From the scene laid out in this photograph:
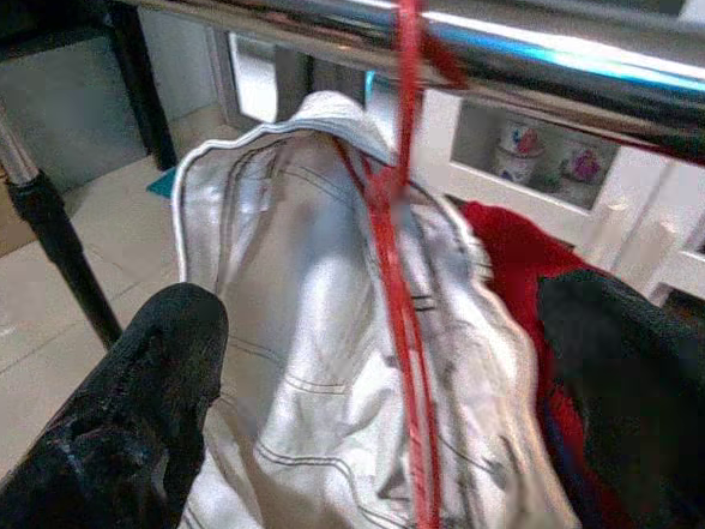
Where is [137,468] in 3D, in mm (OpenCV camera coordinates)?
(-28, 26, 63)

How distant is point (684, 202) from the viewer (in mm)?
621

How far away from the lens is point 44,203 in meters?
0.350

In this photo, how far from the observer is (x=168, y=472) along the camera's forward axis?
2.74 inches

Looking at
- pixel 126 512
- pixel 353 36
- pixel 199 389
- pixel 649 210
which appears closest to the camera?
pixel 126 512

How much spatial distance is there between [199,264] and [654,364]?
0.195 metres

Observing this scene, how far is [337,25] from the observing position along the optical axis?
11.5 cm

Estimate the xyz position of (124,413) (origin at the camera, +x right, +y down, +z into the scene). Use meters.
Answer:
(-0.030, 0.019, 0.064)

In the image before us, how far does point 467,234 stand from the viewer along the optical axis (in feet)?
0.470

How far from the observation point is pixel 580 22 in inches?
3.74

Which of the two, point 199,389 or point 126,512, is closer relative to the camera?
point 126,512

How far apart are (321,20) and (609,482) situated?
113mm

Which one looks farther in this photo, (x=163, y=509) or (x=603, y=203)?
(x=603, y=203)

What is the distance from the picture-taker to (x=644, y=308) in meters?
0.077

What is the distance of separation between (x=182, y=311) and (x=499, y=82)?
0.080 m

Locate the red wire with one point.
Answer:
(397, 277)

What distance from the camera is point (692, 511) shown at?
61 mm

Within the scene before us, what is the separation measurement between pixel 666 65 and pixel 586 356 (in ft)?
0.185
